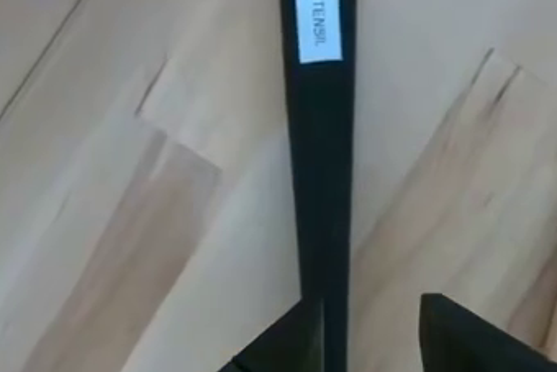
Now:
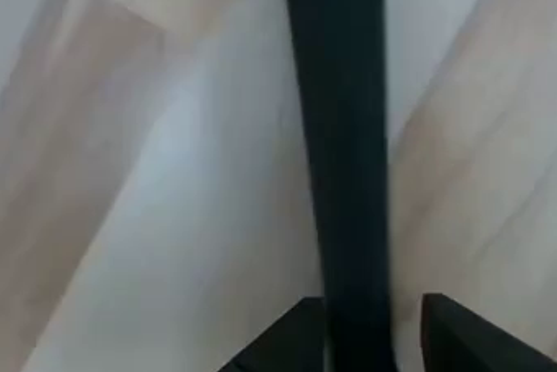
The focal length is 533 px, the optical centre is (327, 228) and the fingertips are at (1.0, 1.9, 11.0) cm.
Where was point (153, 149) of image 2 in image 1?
[207, 241]
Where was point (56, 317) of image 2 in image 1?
[136, 351]
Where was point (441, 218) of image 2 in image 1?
[389, 294]
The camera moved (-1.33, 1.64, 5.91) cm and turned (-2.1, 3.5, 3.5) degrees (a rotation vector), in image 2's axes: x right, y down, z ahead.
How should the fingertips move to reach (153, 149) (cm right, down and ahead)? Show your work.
In image 1: (207, 241)
Lens distortion: small
With the camera's turn undone = (207, 241) rotated by (2.1, -3.5, -3.5) degrees = (173, 230)
Shift in y = 230 - 149 = 81 px
Pixels from centre = 230 - 228 = 2 px
Depth = (focal length * move down - pixels from centre * move ahead) / shift = (533 * 1.64 - 2 * 5.91) / 81 = (874.12 - 11.82) / 81 = 862.3 / 81 = 10.6 cm
Right of the camera = (x - centre x) * depth / focal length = (153 - 327) * 10.6 / 533 = -3.5 cm
Down from the camera = (y - centre y) * depth / focal length = (149 - 228) * 10.6 / 533 = -1.6 cm
From the fingertips = (right, down, depth) - fingertips = (-3.5, -1.6, 10.6) - (1.0, 1.9, 11.0) = (-4.5, -3.5, -0.4) cm
Would the fingertips close on that exact spot? no
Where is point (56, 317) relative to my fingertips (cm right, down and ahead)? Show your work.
In image 1: (136, 351)
Lens distortion: small
With the camera's turn undone = (136, 351) rotated by (2.1, -3.5, -3.5) degrees = (108, 346)
Shift in x = 108 - 56 = 52 px
Pixels from centre = 108 - 327 = -219 px
Depth = (focal length * move right - pixels from centre * move ahead) / shift = (533 * (-1.33) - (-219) * 5.91) / 52 = (-708.89 - (-1294.29)) / 52 = 585.4 / 52 = 11.3 cm
Right of the camera = (x - centre x) * depth / focal length = (56 - 327) * 11.3 / 533 = -5.7 cm
Down from the camera = (y - centre y) * depth / focal length = (317 - 228) * 11.3 / 533 = 1.9 cm
From the fingertips = (right, down, depth) - fingertips = (-5.7, 1.9, 11.3) - (1.0, 1.9, 11.0) = (-6.7, 0.0, 0.3) cm
Would the fingertips close on that exact spot? no
